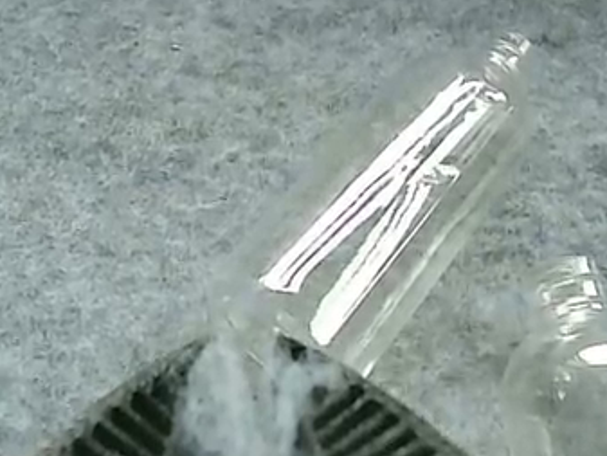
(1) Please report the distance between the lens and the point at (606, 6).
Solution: 0.272 m
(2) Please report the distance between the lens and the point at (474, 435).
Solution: 0.199 m
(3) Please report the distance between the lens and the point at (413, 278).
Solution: 0.217 m
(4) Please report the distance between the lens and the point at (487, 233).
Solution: 0.226 m
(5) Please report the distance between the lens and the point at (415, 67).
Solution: 0.252 m
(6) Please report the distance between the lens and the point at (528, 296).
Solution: 0.218 m
